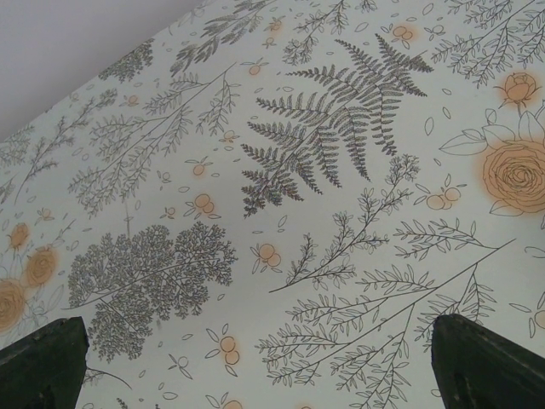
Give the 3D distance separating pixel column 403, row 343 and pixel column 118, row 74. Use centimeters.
Approx. 30.0 cm

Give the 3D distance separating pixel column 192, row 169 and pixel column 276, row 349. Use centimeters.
Approx. 13.5 cm

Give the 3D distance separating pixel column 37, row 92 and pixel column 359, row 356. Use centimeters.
Approx. 34.0 cm

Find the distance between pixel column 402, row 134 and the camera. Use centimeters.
Approx. 23.7 cm

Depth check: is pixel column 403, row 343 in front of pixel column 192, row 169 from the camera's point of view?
Yes

